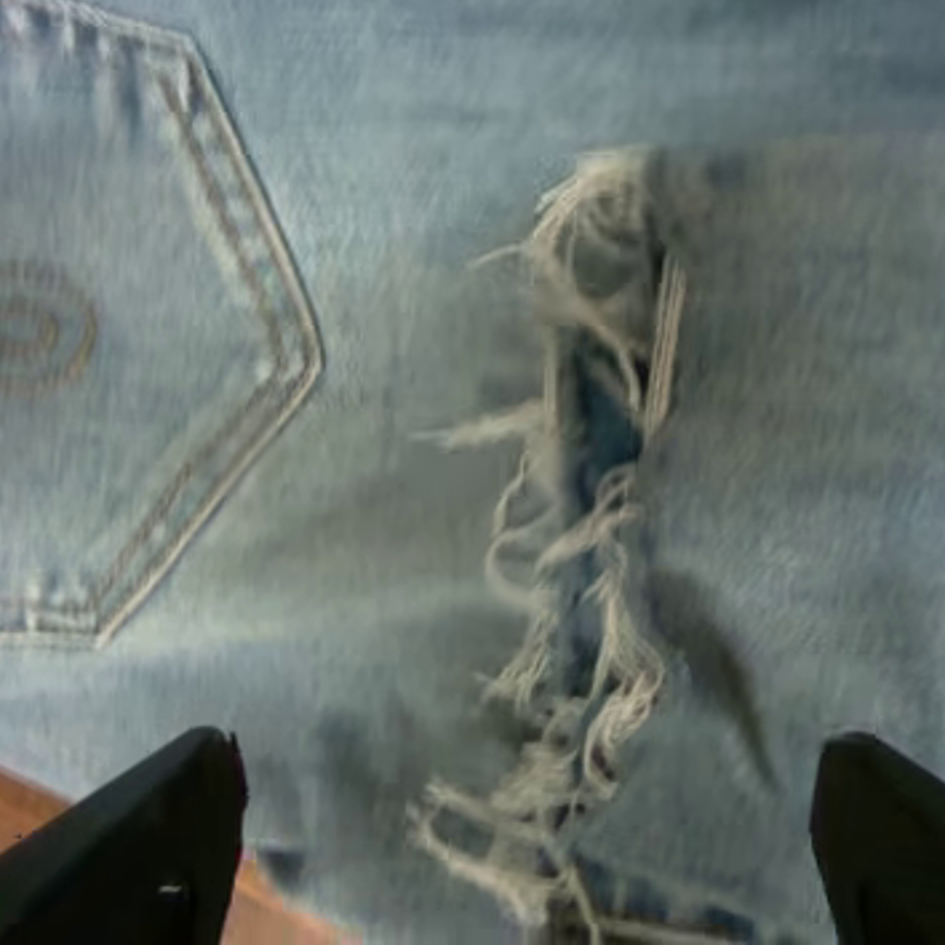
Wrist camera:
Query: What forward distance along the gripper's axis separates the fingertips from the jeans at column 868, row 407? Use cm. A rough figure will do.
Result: Still 6 centimeters.
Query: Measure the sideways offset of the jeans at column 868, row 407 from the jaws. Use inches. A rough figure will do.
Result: Best guess: 2 inches to the right.
